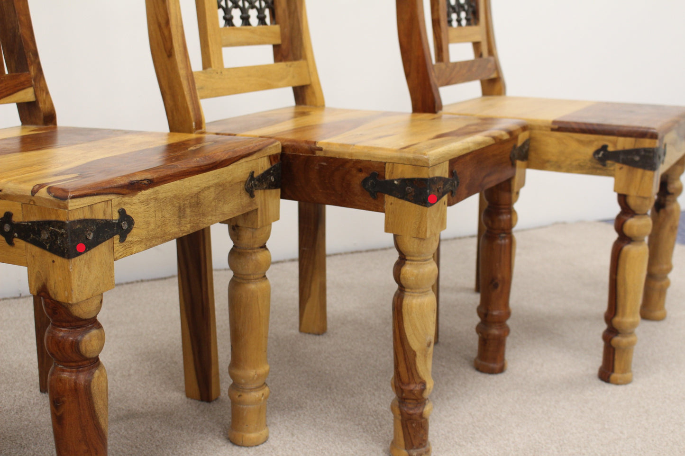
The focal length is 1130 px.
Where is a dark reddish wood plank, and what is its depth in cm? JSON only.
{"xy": [151, 166], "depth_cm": 152.2}
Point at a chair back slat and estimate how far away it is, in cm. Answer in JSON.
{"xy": [251, 78], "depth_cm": 203.6}
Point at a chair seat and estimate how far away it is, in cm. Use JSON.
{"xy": [372, 133], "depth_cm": 181.8}
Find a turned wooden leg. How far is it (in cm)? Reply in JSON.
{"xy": [249, 335], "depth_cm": 181.6}
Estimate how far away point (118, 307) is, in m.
2.507
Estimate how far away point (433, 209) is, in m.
1.664
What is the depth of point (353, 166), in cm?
170.3
